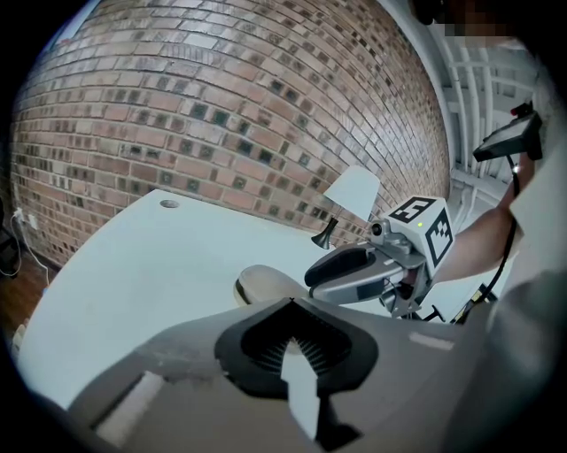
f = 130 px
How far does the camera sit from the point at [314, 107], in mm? Approximately 395 millimetres.
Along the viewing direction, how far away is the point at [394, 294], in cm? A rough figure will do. Approximately 14 centimetres.
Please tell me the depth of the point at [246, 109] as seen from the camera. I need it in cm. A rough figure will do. Approximately 34 centimetres.
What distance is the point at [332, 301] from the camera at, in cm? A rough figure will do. Approximately 13 centimetres.
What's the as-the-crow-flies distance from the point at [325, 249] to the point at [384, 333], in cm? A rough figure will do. Approximately 55 centimetres.
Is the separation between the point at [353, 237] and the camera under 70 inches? Yes.
